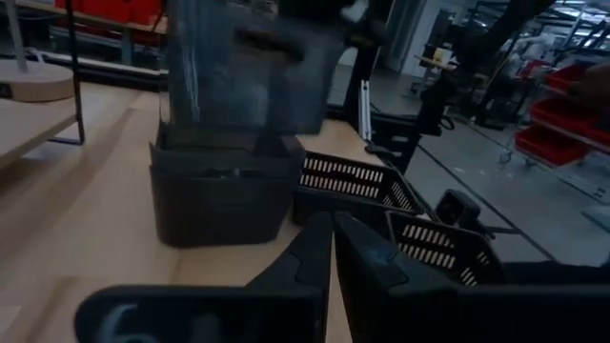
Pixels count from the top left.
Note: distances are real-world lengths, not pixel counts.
**Question:** Work out how far the spot at column 49, row 153 is from the spot at column 508, row 221. No need to be exact. Tell me briefly.
**Answer:** It's about 2.9 m.

**Question:** depth from camera for the spot at column 49, row 153
No need to be exact. Tell me briefly.
**Answer:** Roughly 0.4 m from the viewpoint.

**Question:** Looking at this photo, is the spot at column 434, row 176 farther from the camera than the spot at column 375, row 246? True or false?
**Answer:** true

